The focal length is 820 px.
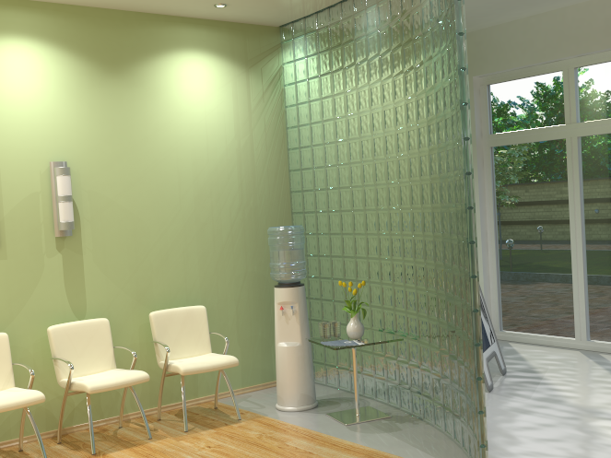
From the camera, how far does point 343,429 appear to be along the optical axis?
6012 mm

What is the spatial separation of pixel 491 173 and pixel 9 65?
5216 mm

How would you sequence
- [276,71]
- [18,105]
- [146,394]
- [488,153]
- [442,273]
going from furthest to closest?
[488,153] → [276,71] → [146,394] → [18,105] → [442,273]

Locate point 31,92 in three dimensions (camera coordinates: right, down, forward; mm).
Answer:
(-2078, -1038, 6379)

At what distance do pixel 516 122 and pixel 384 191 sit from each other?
3.06m

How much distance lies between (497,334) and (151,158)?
453cm

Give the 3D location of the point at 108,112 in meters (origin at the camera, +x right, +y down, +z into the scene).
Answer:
(-1.59, -0.94, 6.73)

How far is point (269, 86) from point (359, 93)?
4.08ft

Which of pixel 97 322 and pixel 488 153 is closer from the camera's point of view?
pixel 97 322

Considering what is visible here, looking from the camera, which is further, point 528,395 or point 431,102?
point 528,395

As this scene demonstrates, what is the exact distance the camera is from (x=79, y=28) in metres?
6.60

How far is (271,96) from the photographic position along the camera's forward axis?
25.1 feet

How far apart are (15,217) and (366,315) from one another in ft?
9.40

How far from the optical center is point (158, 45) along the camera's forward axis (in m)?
7.00

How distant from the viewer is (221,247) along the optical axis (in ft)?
24.0

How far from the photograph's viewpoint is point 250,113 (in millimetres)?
7519

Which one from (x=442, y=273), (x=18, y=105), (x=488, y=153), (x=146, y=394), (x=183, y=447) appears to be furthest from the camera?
(x=488, y=153)

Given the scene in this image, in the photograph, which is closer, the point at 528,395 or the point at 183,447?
the point at 183,447

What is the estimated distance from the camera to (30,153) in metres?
6.37

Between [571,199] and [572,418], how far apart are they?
3084mm

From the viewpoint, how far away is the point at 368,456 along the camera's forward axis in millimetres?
5341

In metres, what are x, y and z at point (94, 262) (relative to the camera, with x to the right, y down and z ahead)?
(-1.68, 0.27, 6.65)

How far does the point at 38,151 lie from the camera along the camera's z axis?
6.40 metres
